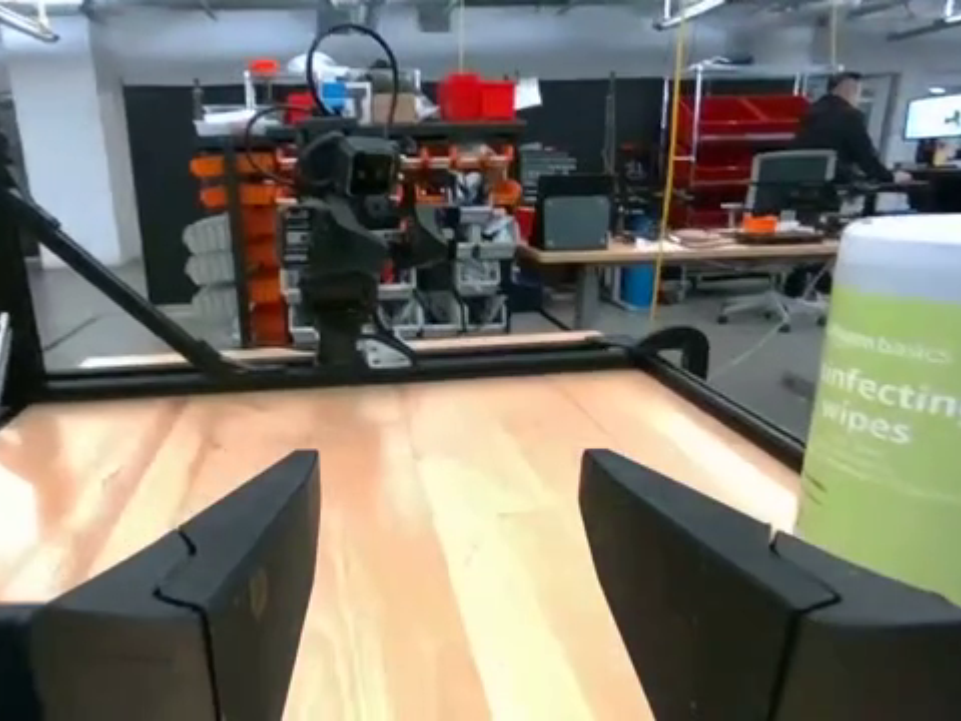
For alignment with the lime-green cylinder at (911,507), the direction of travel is right.
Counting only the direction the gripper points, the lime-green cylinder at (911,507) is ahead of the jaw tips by 0.162m.
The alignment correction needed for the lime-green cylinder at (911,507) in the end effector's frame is 0.235m to the right and 0.113m down.
